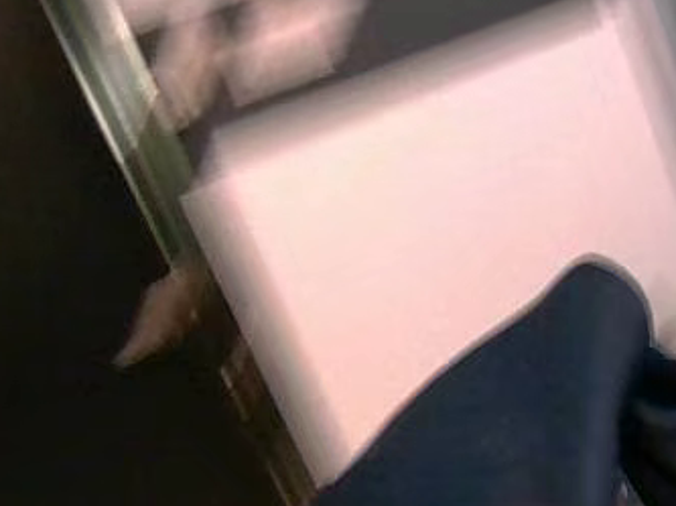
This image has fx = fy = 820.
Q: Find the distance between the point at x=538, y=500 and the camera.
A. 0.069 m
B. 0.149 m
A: A. 0.069 m
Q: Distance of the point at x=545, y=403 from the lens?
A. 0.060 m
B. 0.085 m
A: B. 0.085 m
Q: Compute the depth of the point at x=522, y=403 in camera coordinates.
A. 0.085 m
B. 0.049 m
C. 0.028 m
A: A. 0.085 m
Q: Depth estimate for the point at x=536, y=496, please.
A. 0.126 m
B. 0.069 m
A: B. 0.069 m
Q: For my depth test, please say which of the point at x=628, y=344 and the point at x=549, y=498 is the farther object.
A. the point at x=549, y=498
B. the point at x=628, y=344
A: B. the point at x=628, y=344
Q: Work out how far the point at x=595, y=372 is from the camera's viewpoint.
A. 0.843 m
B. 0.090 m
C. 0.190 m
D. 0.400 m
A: B. 0.090 m
